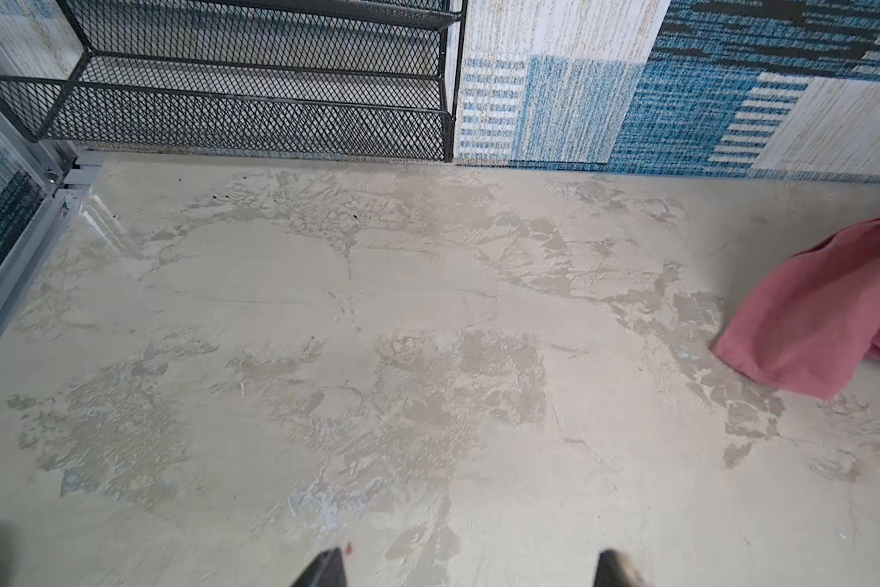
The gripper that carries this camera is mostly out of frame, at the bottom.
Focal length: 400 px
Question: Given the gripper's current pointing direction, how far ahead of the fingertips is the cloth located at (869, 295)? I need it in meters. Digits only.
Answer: 0.230

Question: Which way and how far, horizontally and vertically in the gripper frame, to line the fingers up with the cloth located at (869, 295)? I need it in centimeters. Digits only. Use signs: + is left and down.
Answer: -31.4, 2.3

